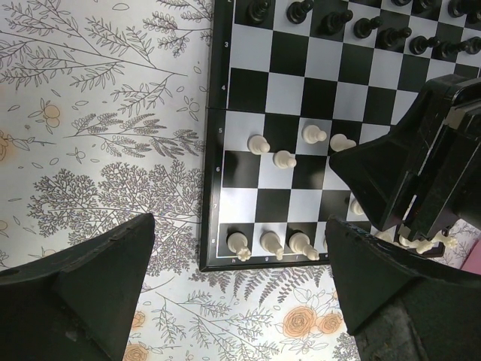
### Measure the sideways offset of the board @ x=216, y=150 from the jaws. Roughly is fine.
It comes to 19 millimeters left.

### How far must the end effector move forward until its tips are level with the board @ x=216, y=150? Roughly is fine.
93 millimeters ahead.

